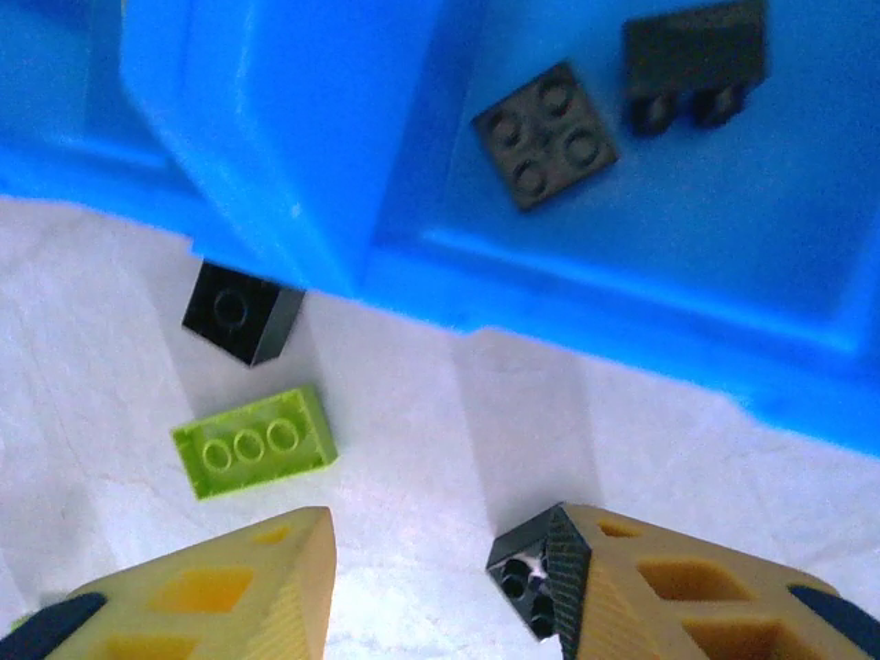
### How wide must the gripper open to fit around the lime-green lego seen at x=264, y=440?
Approximately 3.0 cm

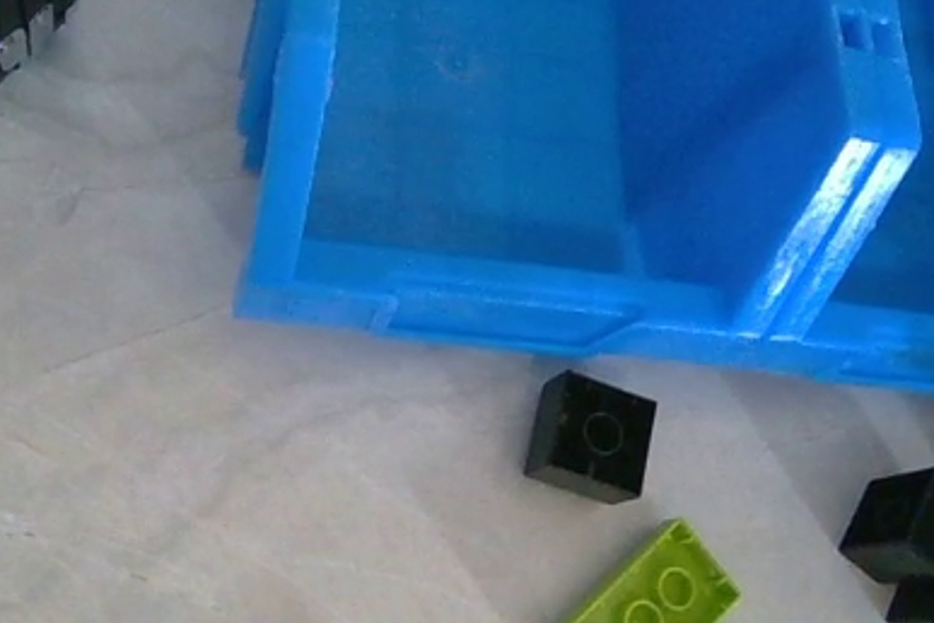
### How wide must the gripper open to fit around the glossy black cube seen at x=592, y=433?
Approximately 3.5 cm

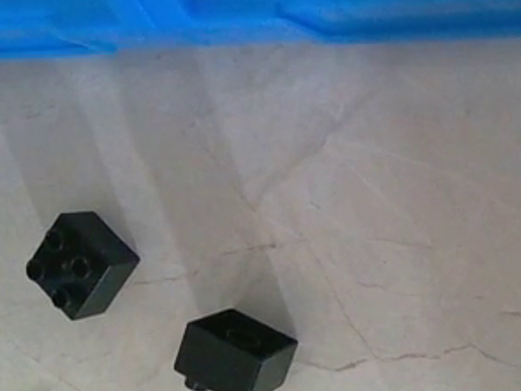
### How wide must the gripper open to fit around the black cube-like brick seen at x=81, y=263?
Approximately 3.6 cm

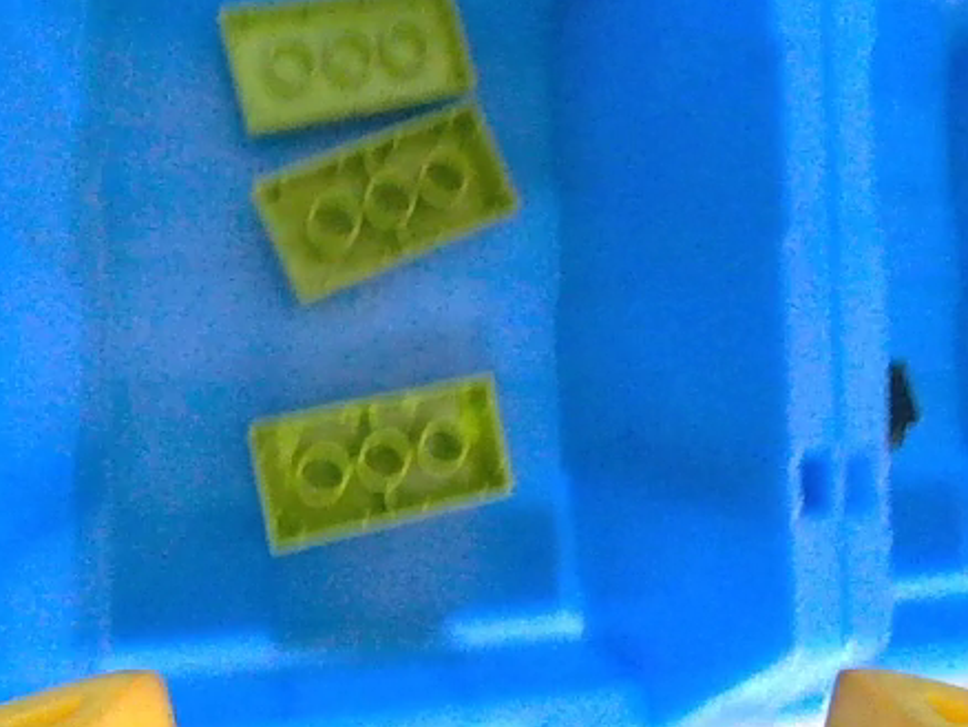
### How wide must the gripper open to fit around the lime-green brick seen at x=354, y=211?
Approximately 3.2 cm

